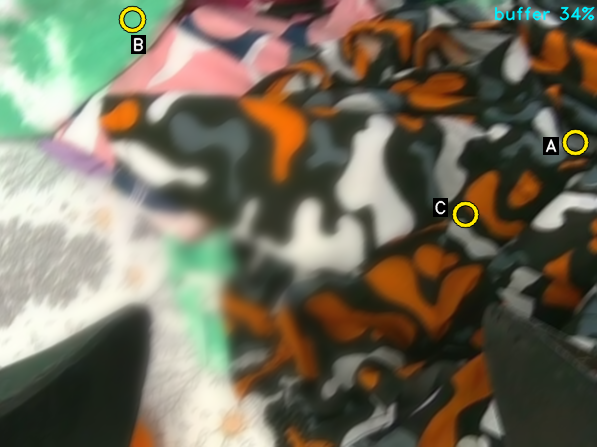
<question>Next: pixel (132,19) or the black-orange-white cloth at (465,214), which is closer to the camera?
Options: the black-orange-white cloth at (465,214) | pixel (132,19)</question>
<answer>the black-orange-white cloth at (465,214)</answer>
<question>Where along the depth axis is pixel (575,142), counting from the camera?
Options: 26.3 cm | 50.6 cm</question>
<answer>26.3 cm</answer>
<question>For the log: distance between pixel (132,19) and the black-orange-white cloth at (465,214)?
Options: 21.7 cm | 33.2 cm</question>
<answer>21.7 cm</answer>
